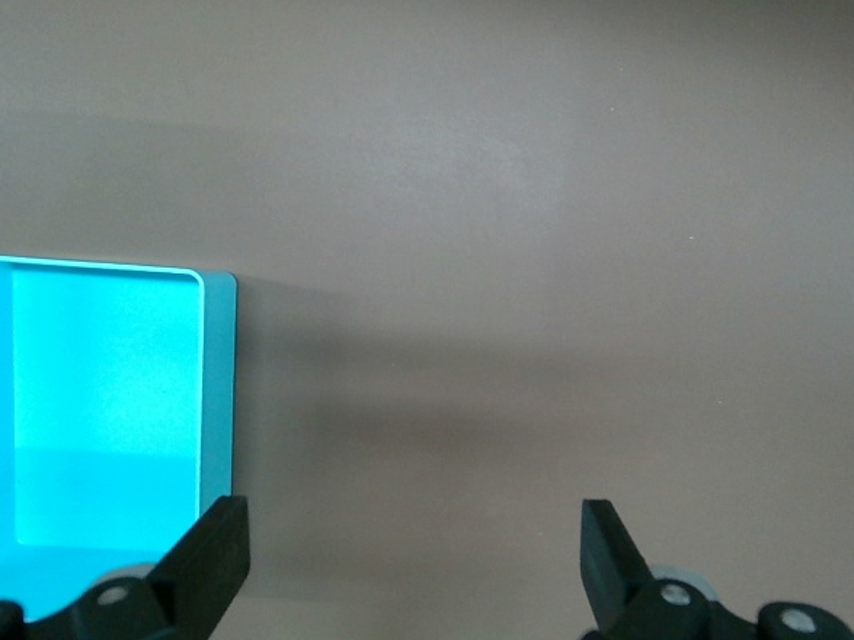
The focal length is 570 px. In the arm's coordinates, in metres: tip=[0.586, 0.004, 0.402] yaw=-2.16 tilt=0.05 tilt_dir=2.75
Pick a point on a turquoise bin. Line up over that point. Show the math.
Turquoise bin: at (217, 380)
Spot straight below the gripper: (439, 305)
Offset right in the image ≈ -0.202 m
Offset up in the image ≈ -0.057 m
Image right, in the arm's axes = (cos(yaw), sin(yaw)) = (cos(-2.16), sin(-2.16)) = (-0.556, -0.831)
Image up, in the arm's axes = (-sin(yaw), cos(yaw)) = (0.831, -0.556)
Move = offset right × image right + offset up × image up = -0.202 × (-0.556, -0.831) + (-0.057) × (0.831, -0.556) = (0.065, 0.200) m
New position = tip + move = (0.586, 0.004) + (0.065, 0.200) = (0.651, 0.204) m
Distance to move = √(0.065² + 0.200²) = 0.210 m
Lined up already (within 0.02 m)? 0.210 ≥ 0.02, so no
